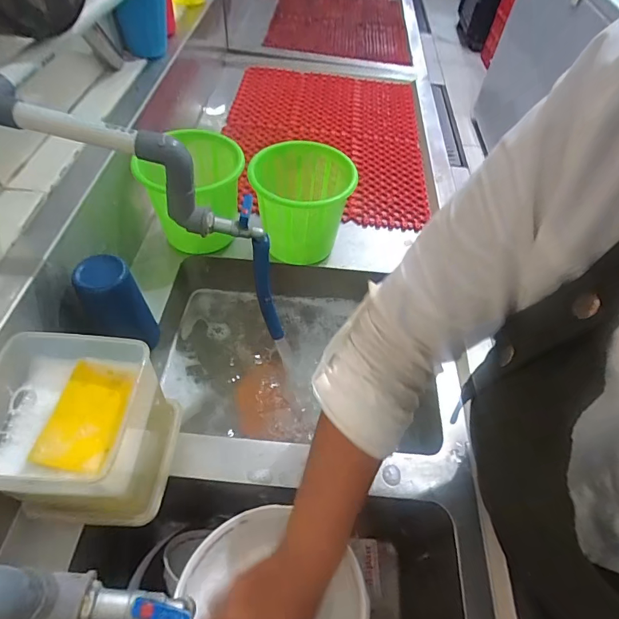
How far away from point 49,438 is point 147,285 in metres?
0.313

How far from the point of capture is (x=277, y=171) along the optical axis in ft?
2.327

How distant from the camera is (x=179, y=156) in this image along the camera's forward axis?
1.309 feet

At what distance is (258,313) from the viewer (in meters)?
0.767

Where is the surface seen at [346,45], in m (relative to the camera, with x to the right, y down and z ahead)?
(0.117, -0.837, 1.307)

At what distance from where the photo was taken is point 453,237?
273mm

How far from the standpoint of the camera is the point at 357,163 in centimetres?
90.2

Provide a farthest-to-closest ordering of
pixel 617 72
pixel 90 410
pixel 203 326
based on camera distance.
pixel 203 326, pixel 90 410, pixel 617 72

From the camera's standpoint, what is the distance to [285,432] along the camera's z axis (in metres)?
0.618

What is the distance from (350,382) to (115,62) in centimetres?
77.3

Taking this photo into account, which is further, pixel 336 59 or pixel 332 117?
pixel 336 59

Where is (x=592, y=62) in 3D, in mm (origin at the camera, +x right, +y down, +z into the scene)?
(130, -113, 189)

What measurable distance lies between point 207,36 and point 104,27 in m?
0.597

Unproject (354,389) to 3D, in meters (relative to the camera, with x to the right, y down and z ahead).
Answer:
(0.038, 0.068, 0.349)

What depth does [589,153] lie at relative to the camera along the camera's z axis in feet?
0.617

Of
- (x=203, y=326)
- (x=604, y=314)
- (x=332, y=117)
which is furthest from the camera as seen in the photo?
(x=332, y=117)

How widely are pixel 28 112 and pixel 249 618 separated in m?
0.477

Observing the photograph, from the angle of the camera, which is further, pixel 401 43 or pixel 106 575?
pixel 401 43

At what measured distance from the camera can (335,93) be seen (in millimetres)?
1108

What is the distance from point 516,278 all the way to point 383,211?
0.594 metres

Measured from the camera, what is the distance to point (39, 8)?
41.5 cm

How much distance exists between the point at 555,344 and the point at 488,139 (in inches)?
104.32

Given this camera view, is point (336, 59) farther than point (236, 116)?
Yes
